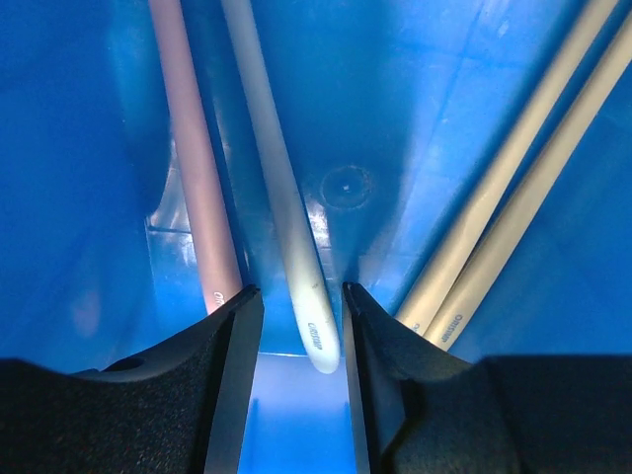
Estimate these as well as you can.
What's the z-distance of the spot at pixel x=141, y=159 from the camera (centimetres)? 11 cm
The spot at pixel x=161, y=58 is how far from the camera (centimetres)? 9 cm
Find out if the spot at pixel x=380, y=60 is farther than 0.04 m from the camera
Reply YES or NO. YES
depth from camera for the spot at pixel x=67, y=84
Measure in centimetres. 8 cm
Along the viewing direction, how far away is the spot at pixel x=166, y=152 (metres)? 0.11 m
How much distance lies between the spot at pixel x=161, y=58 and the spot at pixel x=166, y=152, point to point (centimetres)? 3 cm
